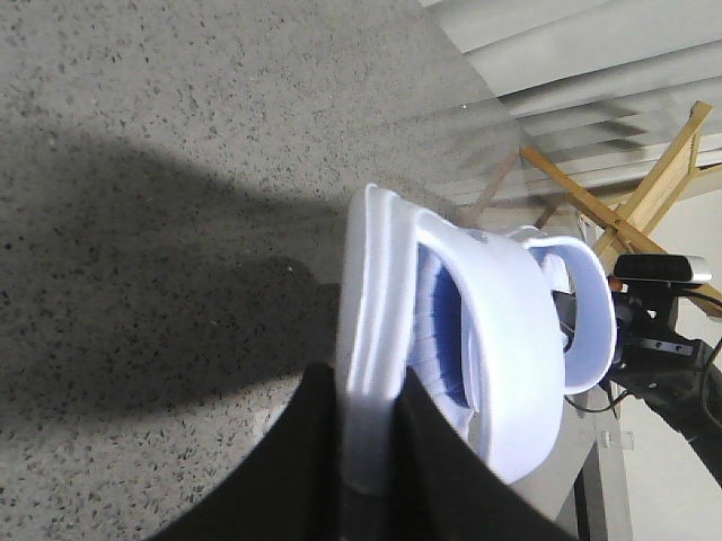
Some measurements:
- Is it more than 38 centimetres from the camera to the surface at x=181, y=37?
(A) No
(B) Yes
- (A) No
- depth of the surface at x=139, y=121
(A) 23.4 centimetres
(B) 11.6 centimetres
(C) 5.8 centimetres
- (A) 23.4 centimetres
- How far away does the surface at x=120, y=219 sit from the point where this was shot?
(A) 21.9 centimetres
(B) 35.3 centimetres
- (A) 21.9 centimetres
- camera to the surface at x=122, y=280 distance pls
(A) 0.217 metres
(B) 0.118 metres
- (A) 0.217 metres
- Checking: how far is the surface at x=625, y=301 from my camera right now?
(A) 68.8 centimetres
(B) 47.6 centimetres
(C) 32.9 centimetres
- (B) 47.6 centimetres
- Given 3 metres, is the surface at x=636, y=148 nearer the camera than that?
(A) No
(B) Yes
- (B) Yes
